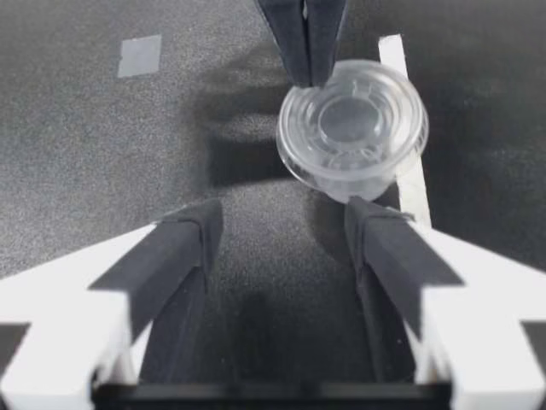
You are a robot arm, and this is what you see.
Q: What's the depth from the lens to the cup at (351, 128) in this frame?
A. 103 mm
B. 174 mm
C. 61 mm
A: B.
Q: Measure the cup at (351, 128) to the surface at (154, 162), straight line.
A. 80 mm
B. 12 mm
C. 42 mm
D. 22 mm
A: A.
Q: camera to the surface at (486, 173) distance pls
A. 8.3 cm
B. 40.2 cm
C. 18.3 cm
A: C.
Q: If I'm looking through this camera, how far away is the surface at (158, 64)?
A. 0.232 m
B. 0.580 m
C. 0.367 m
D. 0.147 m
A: A.
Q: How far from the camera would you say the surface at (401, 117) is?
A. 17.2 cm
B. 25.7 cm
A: A.
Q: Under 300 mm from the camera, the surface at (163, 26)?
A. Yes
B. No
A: A.
